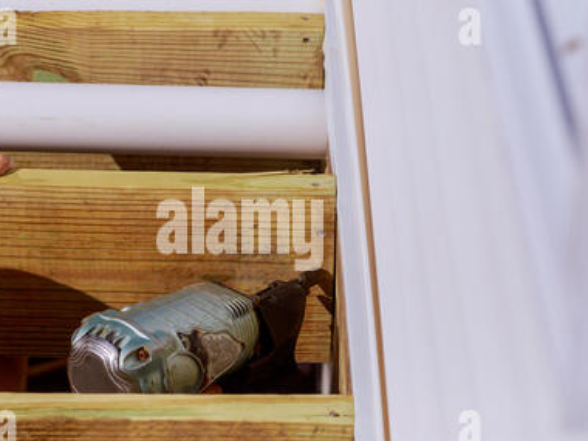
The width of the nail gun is 10 cm.
